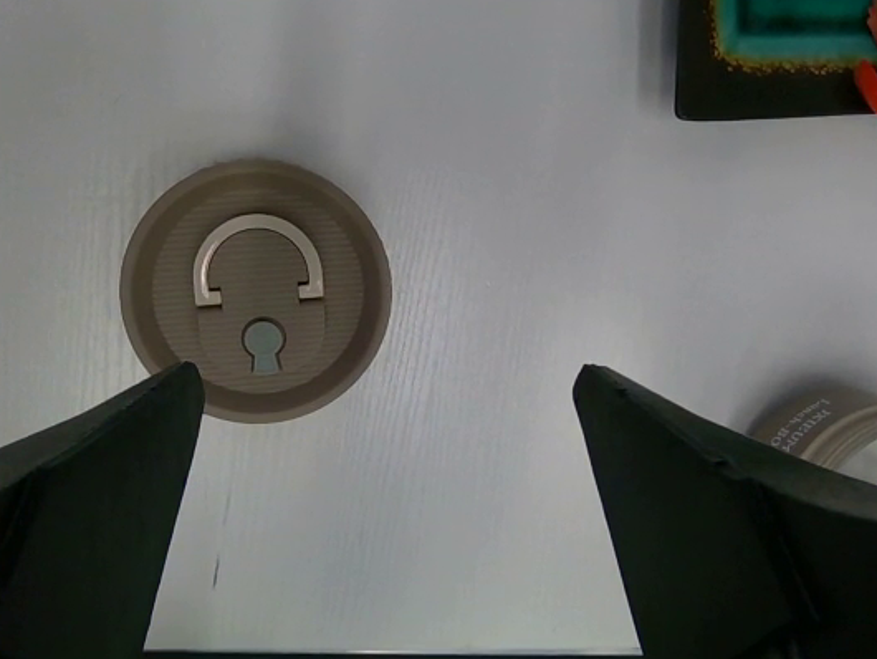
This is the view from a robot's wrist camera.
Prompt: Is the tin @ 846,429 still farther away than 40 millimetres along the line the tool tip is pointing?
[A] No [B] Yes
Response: [B] Yes

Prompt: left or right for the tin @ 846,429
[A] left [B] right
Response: [B] right

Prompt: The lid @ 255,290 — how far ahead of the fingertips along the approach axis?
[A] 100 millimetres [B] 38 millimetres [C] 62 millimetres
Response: [A] 100 millimetres

